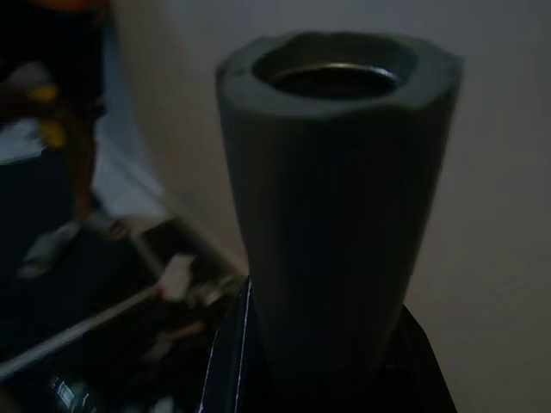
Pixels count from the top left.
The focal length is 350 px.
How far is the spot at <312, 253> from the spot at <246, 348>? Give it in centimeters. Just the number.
2.6

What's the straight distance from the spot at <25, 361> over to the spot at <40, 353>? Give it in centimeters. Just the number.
3.5

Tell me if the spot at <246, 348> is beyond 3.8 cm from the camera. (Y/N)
Y

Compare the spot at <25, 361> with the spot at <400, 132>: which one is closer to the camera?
spot at <400, 132>

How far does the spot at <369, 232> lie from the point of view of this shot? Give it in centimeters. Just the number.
5.7

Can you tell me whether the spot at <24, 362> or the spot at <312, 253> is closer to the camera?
spot at <312, 253>

